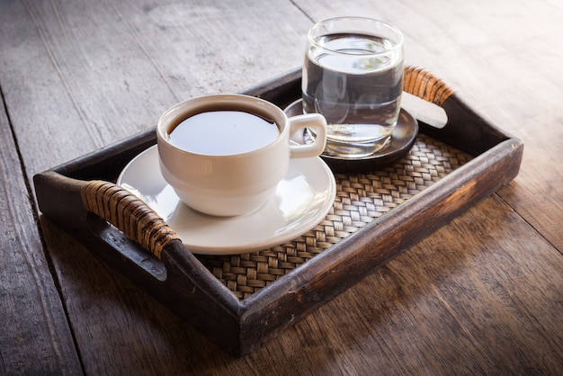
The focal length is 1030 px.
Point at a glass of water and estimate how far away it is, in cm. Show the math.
Position in the image: (354, 82)
Edge pixels: (349, 17), (360, 156)
Span in pixels = √((360 − 349)² + (156 − 17)²) = 139 px
Real span ≈ 10.2 cm
Depth = focal length × real span ÷ span in pixels = 1030 × 10.2 ÷ 139 = 75.6 cm
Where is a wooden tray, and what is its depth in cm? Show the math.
Position in the image: (290, 261)
Edge pixels: (95, 254), (516, 171)
Span in pixels = √((516 − 95)² + (254 − 171)²) = 429 px
Real span ≈ 28.4 cm
Depth = focal length × real span ÷ span in pixels = 1030 × 28.4 ÷ 429 = 68.2 cm
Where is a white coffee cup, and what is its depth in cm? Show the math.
Position in the image: (232, 168)
Edge pixels: (160, 168), (326, 138)
Span in pixels = √((326 − 160)² + (168 − 138)²) = 169 px
Real span ≈ 11.0 cm
Depth = focal length × real span ÷ span in pixels = 1030 × 11.0 ÷ 169 = 67.0 cm
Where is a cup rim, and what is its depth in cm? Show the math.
Position in the image: (219, 103)
Edge pixels: (158, 120), (286, 115)
Span in pixels = √((286 − 158)² + (120 − 115)²) = 128 px
Real span ≈ 8.8 cm
Depth = focal length × real span ÷ span in pixels = 1030 × 8.8 ÷ 128 = 70.8 cm
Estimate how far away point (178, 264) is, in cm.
63.0
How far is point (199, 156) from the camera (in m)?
0.654
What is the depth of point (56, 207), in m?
0.723
